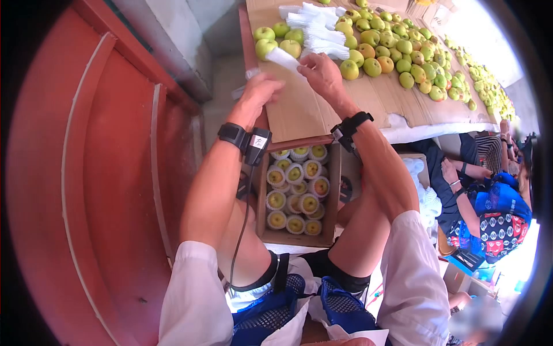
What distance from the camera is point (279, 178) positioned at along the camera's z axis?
2.190ft

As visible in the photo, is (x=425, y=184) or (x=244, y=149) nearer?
(x=244, y=149)

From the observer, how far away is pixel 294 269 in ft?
1.519

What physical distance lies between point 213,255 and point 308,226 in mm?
518

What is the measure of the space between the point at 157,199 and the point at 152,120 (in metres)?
0.257

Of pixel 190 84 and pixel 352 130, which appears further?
pixel 190 84

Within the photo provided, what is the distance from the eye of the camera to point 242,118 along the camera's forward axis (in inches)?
11.99

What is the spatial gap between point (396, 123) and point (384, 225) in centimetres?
30.0

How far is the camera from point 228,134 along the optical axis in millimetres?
292

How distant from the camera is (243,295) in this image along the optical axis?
39.1 centimetres

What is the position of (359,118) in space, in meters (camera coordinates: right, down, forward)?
(0.160, -0.115, 0.294)

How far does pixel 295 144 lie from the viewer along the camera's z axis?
43.7cm

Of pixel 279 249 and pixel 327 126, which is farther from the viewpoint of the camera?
pixel 279 249

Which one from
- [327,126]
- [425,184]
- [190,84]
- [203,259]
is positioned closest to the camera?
[203,259]

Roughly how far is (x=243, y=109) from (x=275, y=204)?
469 mm

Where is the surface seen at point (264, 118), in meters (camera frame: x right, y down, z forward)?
(-0.027, -0.151, 0.426)

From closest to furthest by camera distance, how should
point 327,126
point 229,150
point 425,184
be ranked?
1. point 229,150
2. point 327,126
3. point 425,184

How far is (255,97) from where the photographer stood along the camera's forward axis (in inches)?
12.29

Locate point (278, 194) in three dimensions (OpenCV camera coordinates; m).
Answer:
(0.016, 0.061, 0.718)

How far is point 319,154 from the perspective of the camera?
66.3cm

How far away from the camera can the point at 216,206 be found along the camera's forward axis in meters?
0.266

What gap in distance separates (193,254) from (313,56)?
44.6 cm

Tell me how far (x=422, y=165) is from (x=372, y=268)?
20.86 inches
